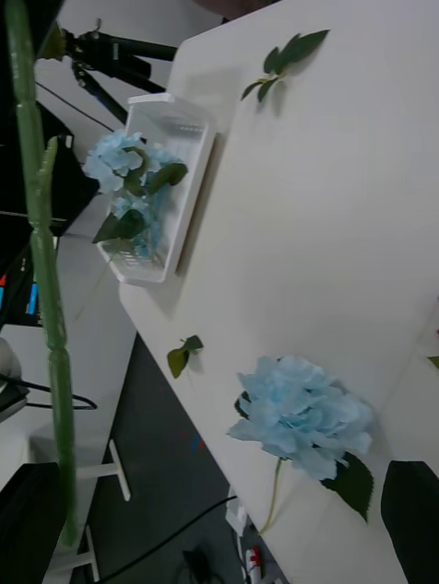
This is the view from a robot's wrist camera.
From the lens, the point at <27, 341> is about 241.8 cm away.
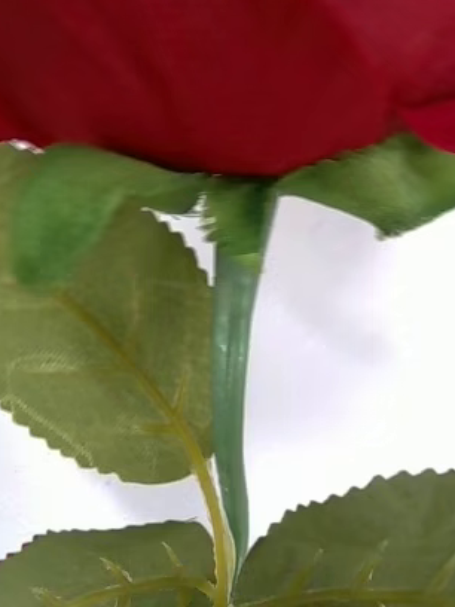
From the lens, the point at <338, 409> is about 17.6 cm away.
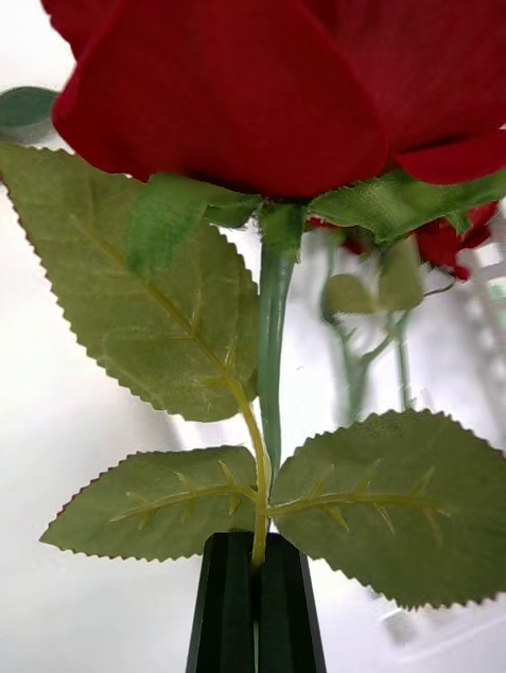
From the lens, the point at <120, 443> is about 31.5 cm away.
